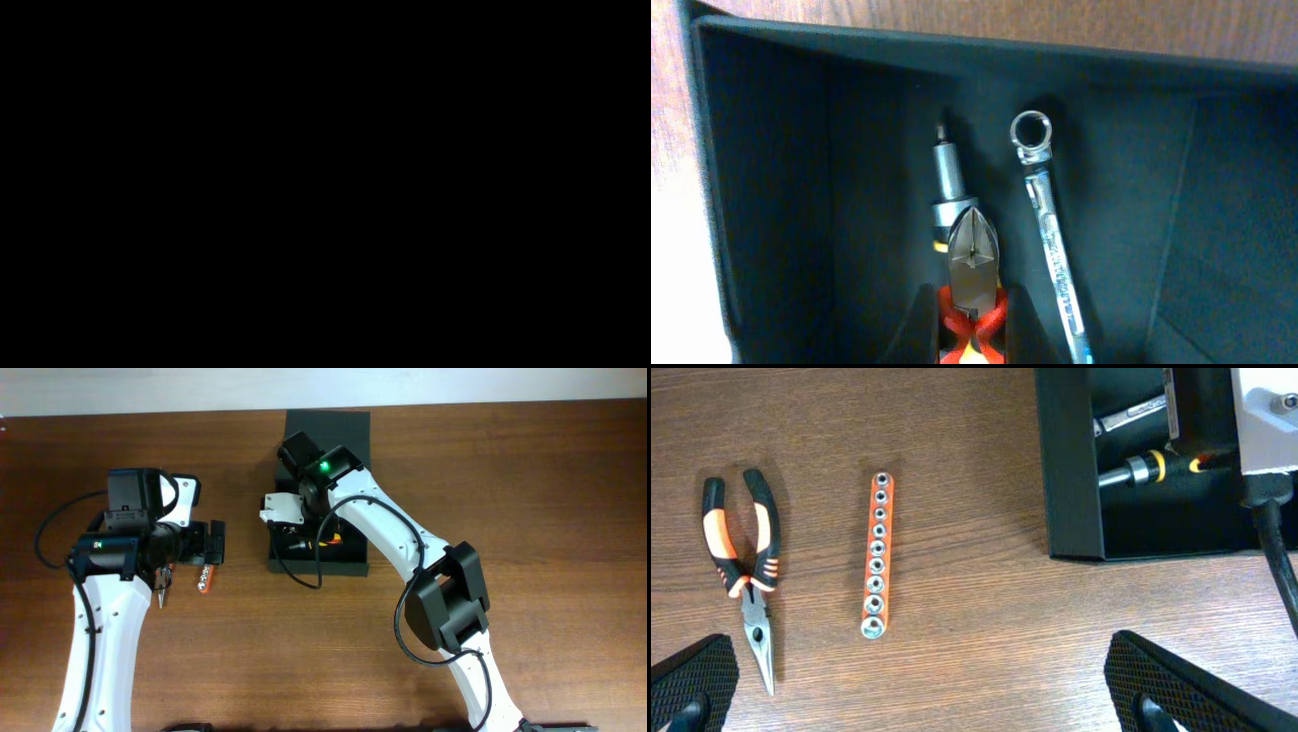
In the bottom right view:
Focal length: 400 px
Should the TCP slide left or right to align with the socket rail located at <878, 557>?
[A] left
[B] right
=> A
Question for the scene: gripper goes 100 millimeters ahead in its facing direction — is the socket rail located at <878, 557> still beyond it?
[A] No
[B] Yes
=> B
